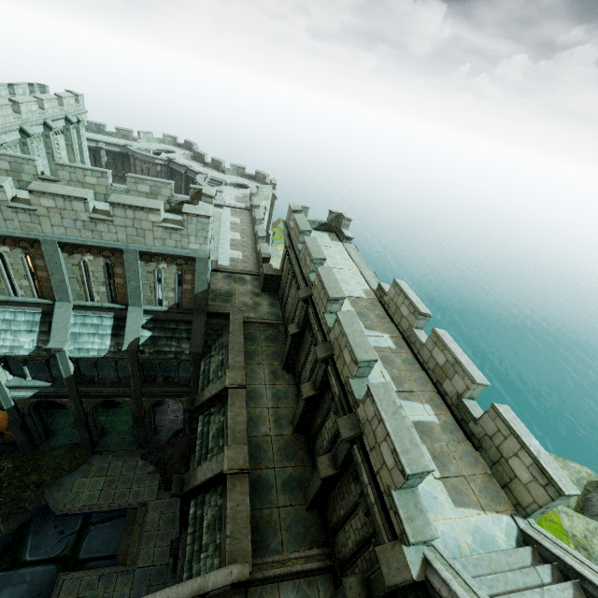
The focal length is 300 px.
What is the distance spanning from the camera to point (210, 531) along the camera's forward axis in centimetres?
996

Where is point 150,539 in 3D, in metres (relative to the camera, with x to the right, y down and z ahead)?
(-8.33, 13.53, 16.81)

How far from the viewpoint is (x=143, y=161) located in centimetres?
4175

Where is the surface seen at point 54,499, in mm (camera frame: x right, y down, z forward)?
(-14096, 11563, 17250)

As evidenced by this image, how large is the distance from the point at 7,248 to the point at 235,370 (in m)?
11.3

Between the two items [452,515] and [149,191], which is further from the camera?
[149,191]

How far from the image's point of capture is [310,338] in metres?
13.3

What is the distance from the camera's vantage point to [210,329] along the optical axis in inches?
674

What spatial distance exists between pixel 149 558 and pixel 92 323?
13002 mm

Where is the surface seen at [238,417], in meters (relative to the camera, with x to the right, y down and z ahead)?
(-2.42, 4.74, 11.99)

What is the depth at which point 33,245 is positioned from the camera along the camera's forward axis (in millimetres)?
13164

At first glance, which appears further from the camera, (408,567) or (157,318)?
(157,318)

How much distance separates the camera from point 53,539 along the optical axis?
1612 cm

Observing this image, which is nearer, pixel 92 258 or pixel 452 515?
pixel 452 515

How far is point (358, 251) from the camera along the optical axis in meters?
18.1

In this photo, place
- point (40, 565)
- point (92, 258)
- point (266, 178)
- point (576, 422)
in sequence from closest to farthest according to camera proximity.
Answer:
point (92, 258)
point (40, 565)
point (266, 178)
point (576, 422)

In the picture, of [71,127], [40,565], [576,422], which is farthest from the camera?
[576,422]

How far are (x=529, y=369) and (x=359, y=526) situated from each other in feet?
217

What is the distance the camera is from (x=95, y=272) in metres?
14.4

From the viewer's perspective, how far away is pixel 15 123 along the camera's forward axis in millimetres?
19750

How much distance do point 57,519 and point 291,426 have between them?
1546 centimetres

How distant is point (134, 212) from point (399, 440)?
1317cm

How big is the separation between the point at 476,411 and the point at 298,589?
24.5 feet
